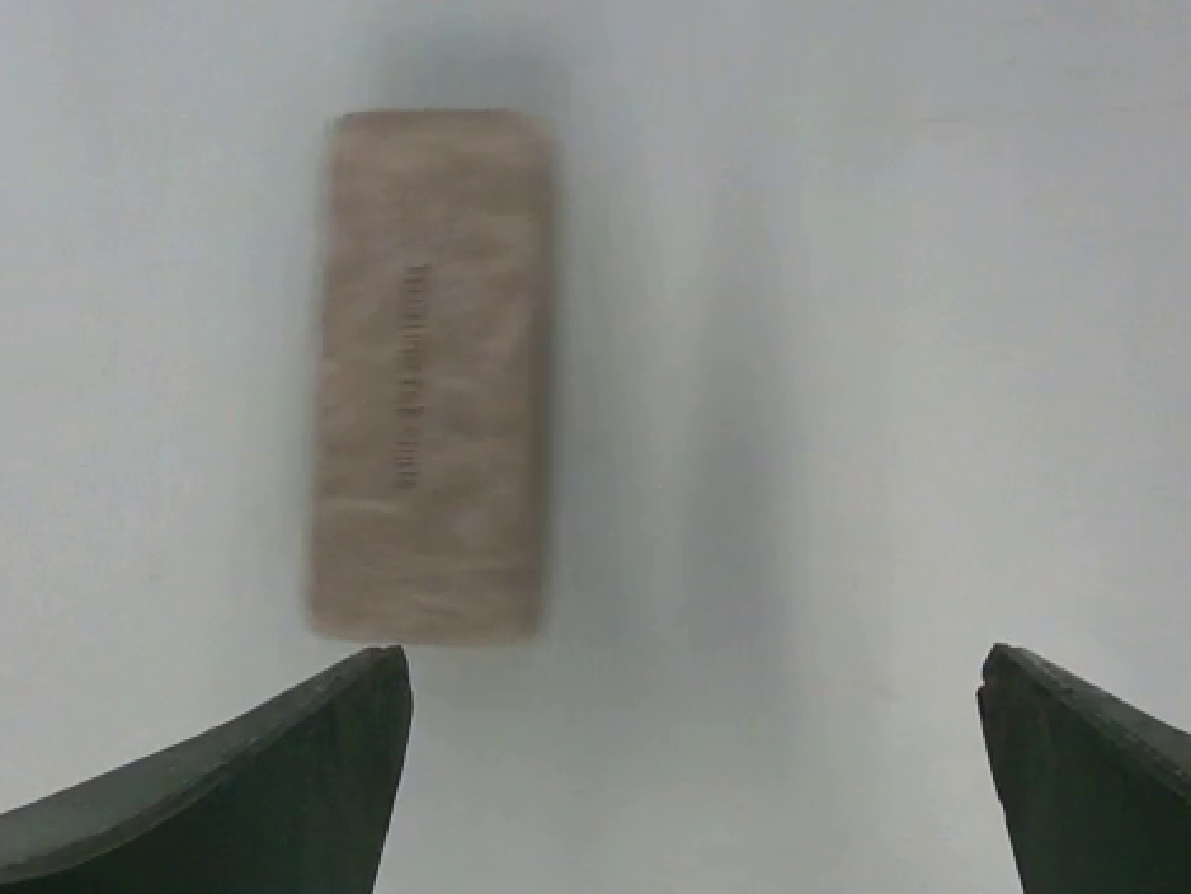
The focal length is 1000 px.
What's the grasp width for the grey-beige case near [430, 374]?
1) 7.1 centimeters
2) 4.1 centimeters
1
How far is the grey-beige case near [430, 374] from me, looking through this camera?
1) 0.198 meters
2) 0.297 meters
2
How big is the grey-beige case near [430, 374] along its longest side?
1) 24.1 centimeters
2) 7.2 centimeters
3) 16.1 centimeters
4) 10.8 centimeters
3
